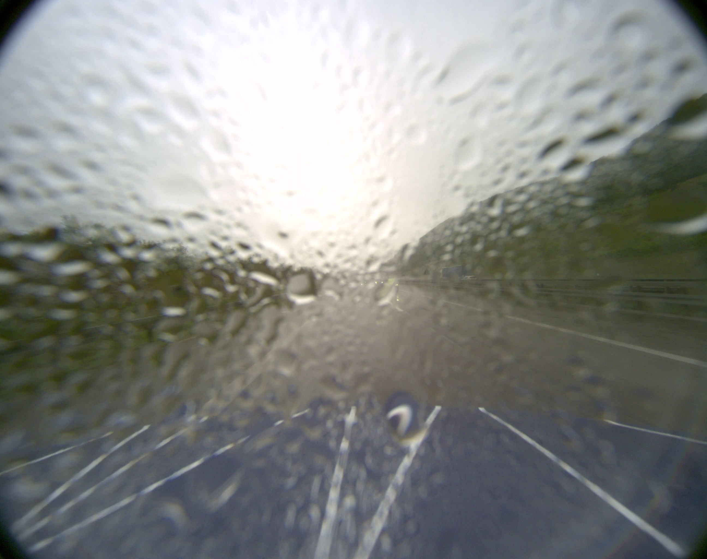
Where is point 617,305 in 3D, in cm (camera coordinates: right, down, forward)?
(1095, 95, 1034)

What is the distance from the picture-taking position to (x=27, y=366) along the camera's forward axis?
3996 millimetres

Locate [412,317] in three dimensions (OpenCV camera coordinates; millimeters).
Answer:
(2469, 1506, 10724)

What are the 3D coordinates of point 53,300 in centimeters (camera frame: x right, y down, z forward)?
(-1076, 64, 885)

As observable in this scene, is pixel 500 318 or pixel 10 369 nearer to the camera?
pixel 10 369

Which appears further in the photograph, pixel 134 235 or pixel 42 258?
pixel 134 235

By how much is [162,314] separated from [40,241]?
552 cm

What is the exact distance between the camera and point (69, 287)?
9878 mm

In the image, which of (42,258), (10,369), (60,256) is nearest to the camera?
(10,369)

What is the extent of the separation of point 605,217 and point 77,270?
85485 millimetres

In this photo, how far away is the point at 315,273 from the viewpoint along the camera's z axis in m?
70.5

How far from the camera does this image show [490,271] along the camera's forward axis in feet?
217

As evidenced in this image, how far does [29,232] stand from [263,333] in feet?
37.5

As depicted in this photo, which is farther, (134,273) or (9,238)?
(134,273)

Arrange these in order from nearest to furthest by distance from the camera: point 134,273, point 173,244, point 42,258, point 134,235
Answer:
point 42,258 < point 134,273 < point 134,235 < point 173,244

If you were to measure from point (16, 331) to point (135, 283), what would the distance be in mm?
6689

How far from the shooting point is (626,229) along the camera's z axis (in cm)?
4530

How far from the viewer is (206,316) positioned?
347 inches

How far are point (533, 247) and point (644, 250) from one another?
38227 millimetres

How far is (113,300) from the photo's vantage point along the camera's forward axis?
1068cm

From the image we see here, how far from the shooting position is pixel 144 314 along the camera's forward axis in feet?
35.8

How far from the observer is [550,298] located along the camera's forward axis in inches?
538

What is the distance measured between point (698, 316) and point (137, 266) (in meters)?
24.9
